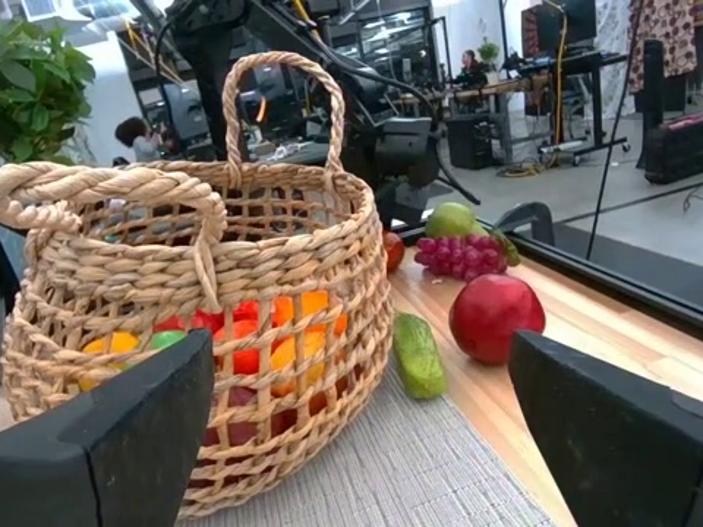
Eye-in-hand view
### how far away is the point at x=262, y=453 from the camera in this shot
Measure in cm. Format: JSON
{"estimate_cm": 26.2}

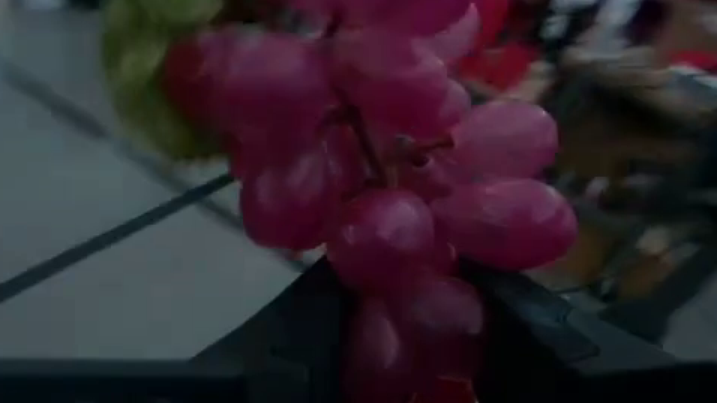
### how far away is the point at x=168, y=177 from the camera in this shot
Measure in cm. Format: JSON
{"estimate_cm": 231.4}

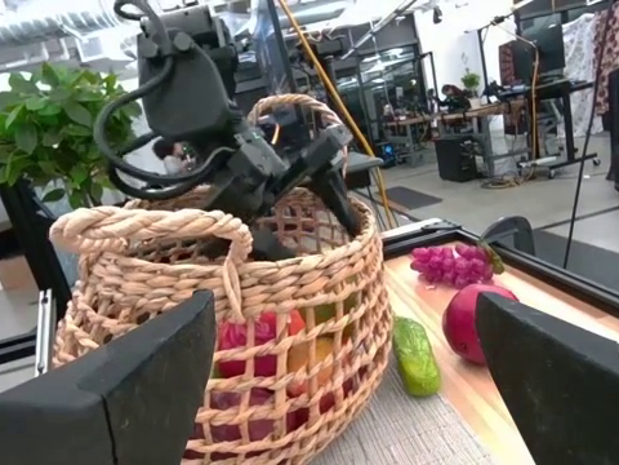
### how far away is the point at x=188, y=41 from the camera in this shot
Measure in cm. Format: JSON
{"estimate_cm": 29.8}

